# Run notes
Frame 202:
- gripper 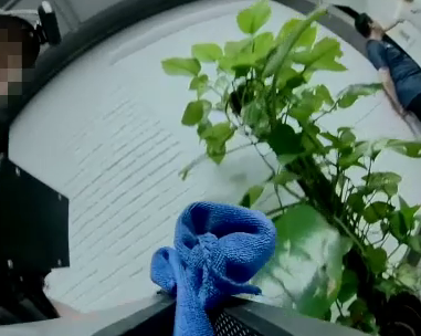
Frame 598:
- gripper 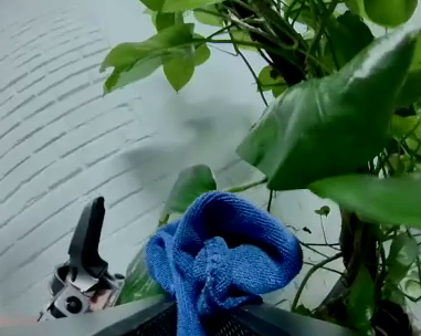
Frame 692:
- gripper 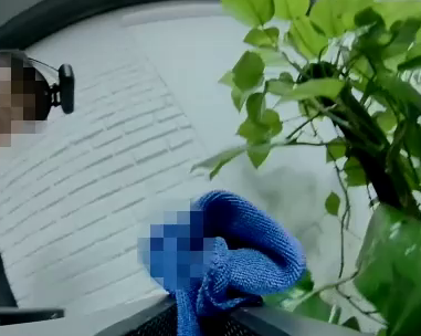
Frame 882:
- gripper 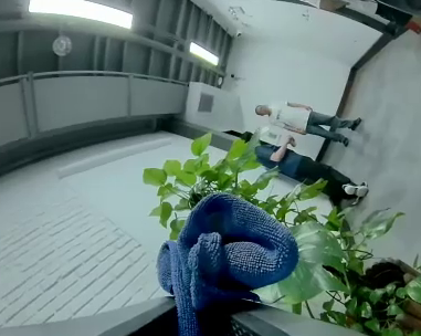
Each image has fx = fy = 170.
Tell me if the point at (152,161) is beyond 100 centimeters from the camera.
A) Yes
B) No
A)
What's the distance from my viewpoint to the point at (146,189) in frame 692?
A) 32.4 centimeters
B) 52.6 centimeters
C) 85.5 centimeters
B)
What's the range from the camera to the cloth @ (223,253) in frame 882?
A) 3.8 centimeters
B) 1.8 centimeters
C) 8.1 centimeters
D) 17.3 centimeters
C)
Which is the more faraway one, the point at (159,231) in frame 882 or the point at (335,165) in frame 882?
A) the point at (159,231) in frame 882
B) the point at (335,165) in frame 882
B)
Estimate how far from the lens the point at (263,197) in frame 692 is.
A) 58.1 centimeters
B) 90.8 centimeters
A)
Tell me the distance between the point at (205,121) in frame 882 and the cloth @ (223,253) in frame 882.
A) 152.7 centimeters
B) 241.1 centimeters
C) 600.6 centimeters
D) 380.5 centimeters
D)
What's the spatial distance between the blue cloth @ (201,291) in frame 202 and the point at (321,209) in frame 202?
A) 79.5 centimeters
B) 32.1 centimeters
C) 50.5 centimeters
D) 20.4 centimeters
C)
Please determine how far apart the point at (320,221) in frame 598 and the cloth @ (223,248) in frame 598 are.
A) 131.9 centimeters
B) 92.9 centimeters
B)
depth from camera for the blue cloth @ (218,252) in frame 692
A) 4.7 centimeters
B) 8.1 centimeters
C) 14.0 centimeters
B)
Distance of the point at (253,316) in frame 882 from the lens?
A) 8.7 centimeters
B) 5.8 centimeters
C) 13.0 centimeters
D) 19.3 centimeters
B)
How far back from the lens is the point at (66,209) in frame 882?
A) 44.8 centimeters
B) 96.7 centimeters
B)
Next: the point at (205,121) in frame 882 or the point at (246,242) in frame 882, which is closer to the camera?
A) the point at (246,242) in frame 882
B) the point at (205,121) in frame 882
A)
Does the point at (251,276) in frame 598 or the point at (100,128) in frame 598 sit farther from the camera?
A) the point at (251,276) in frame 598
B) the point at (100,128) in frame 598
B)
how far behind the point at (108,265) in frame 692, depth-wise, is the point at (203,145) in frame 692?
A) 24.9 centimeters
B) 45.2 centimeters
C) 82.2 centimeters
A)
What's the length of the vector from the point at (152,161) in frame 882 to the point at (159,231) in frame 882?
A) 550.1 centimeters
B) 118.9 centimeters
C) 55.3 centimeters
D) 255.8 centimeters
B)
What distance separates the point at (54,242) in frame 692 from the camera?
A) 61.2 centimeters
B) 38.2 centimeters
B)
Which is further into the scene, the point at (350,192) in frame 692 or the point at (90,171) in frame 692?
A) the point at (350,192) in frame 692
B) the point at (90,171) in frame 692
A)
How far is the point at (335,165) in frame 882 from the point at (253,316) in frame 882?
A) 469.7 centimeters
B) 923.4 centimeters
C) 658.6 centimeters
A)
